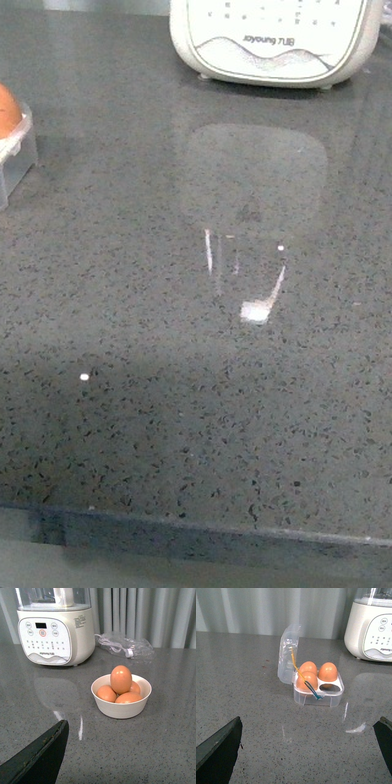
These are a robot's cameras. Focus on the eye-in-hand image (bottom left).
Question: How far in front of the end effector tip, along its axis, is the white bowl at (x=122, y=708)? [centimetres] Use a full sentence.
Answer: The forward distance from the fingertips along the gripper's pointing direction to the white bowl at (x=122, y=708) is 15.1 centimetres.

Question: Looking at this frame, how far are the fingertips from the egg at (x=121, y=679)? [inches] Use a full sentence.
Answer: The egg at (x=121, y=679) sits 8.2 inches from the gripper's fingertips.

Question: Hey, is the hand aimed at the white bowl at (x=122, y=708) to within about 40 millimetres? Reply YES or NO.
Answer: NO

